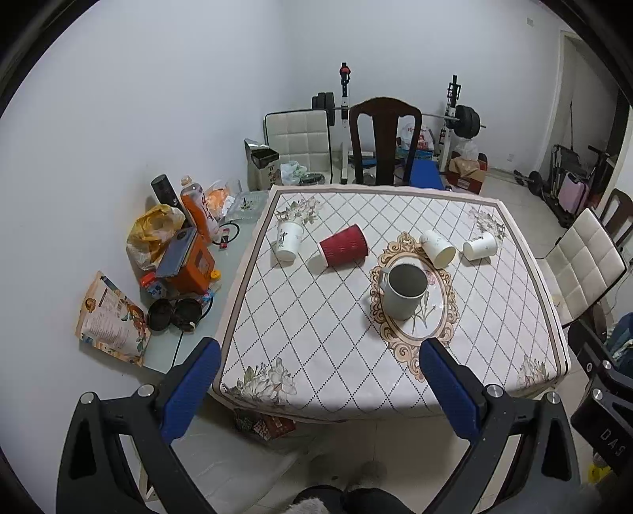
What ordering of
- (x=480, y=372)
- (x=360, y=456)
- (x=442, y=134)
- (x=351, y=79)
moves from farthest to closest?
(x=442, y=134) > (x=351, y=79) > (x=360, y=456) > (x=480, y=372)

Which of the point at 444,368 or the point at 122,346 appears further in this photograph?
the point at 122,346

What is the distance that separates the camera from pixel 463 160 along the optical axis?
1821 mm

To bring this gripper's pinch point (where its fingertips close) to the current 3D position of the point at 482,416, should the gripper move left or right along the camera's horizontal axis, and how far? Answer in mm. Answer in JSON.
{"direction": "right", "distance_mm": 56}

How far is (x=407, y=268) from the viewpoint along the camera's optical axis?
470 mm

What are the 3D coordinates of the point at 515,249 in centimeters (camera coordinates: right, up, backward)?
(63.3, 6.0, -59.0)

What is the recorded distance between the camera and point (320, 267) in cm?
61.1

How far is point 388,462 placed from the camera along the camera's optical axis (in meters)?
0.796

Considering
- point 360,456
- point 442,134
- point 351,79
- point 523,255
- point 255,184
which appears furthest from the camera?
point 442,134

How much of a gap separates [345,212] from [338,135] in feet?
6.052

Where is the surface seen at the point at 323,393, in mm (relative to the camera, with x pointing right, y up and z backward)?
(8, -236, -417)

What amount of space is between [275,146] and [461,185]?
177.6 cm

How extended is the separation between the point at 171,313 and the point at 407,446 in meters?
1.090

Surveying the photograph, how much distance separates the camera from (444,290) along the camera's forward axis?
1.750 ft

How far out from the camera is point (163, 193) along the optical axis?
1.769ft

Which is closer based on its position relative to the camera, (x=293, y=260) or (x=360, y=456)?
(x=293, y=260)

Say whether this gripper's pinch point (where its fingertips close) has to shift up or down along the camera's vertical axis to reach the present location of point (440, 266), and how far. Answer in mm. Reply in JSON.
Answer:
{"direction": "up", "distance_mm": 40}

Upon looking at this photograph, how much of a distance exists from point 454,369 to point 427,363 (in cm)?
2.0

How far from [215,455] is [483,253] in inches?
35.69

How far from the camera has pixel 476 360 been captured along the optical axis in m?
0.414

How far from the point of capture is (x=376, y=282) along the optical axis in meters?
0.566

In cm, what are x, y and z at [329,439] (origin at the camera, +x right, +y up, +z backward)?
(4.8, -77.4, -89.8)

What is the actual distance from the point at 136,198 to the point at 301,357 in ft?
1.905

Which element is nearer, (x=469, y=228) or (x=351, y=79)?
(x=469, y=228)

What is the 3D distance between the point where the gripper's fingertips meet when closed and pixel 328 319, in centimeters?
39.6

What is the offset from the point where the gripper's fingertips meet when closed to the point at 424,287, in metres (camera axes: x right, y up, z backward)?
(0.207, -0.003, -0.312)

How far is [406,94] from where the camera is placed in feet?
5.640
